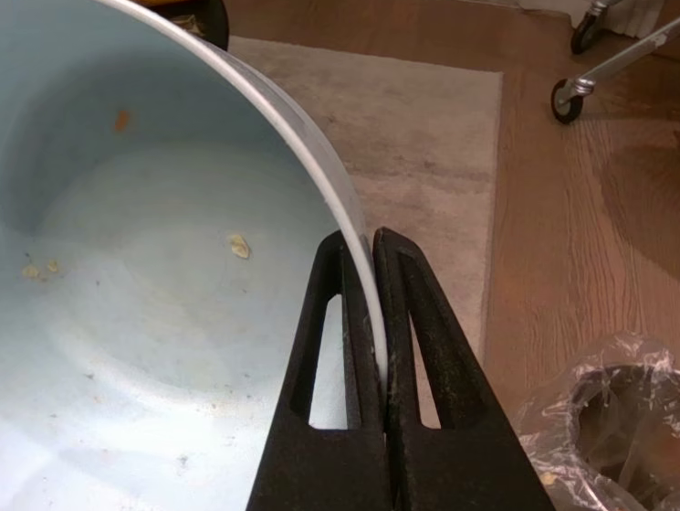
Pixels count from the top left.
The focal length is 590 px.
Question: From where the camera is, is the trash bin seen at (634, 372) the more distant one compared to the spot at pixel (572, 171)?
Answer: No.

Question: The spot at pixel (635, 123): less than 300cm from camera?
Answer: Yes.

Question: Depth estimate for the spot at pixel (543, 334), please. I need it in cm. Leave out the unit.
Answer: 103.2

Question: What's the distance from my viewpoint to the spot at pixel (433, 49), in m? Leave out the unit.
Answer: 1.710

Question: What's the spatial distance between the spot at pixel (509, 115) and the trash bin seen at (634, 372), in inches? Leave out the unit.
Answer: 40.3

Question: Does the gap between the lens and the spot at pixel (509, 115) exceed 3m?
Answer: No.

